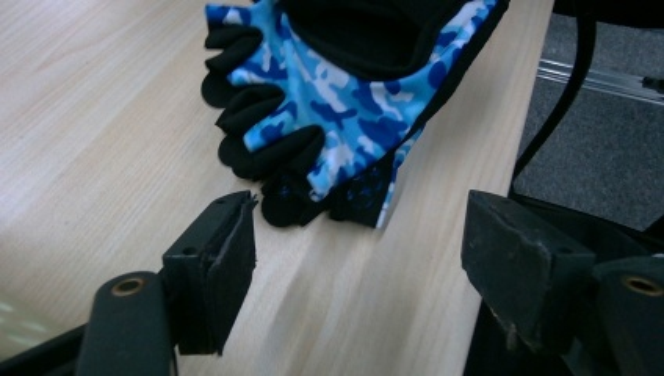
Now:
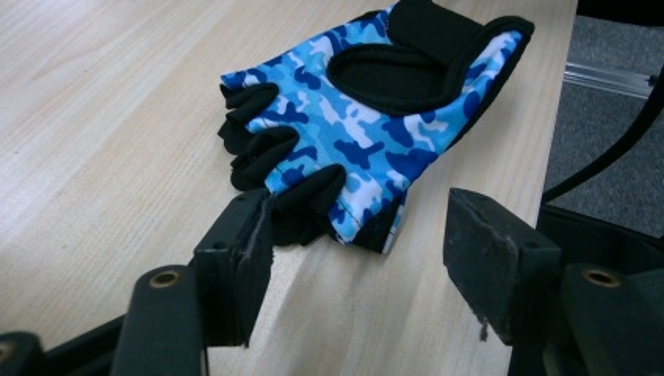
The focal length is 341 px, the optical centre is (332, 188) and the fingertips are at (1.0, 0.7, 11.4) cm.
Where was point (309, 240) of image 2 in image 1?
[310, 219]
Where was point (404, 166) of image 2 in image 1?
[376, 134]
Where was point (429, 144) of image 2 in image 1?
[397, 114]
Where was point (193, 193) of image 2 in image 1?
[187, 175]
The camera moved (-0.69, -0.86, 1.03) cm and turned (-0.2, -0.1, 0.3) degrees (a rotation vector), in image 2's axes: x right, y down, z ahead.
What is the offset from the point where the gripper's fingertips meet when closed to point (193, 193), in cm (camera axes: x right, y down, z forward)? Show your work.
In image 1: (187, 175)
Lens distortion: small
Corrected for the turn = (187, 175) rotated by (0.2, 0.1, -0.3) degrees = (188, 175)
Shift in y = 175 − 193 = -18 px
Pixels from centre = 175 − 188 = -13 px
Depth = (focal length × move down − pixels from centre × move ahead) / shift = (341 × (-0.86) − (-13) × 1.03) / (-18) = (-293.26 − (-13.39)) / (-18) = -279.87 / (-18) = 15.5 cm
Right of the camera = (x − centre x) × depth / focal length = (193 − 332) × 15.5 / 341 = -6.3 cm
Down from the camera = (y − centre y) × depth / focal length = (193 − 188) × 15.5 / 341 = 0.2 cm
Offset = (right, down, depth) − fingertips = (-6.3, 0.2, 15.5) − (1.0, 0.7, 11.4) = (-7.3, -0.5, 4.1) cm
Is that point where the fingertips would close? no
